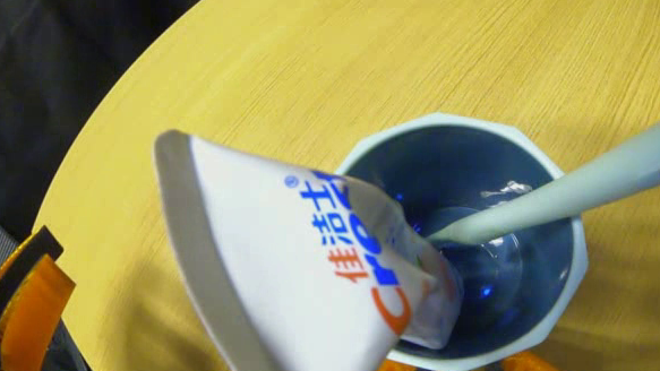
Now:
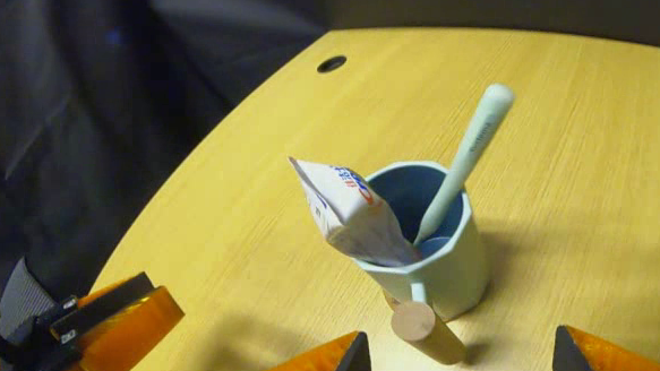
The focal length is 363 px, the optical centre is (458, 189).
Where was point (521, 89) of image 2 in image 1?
[578, 11]
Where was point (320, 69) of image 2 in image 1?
out of view
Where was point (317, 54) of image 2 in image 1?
out of view
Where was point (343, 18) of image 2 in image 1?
out of view
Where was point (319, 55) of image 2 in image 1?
out of view
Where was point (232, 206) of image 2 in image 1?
[183, 117]
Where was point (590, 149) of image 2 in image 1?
out of view
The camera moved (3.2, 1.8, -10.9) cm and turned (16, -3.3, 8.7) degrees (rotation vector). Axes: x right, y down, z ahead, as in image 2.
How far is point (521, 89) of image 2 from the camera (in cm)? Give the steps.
Same point in image 1: (578, 11)
Lens distortion: too large to triangulate
Depth ≈ 44.7 cm
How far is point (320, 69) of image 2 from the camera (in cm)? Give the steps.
Same point in image 1: out of view, so can't triangulate
Depth ≈ 57.5 cm
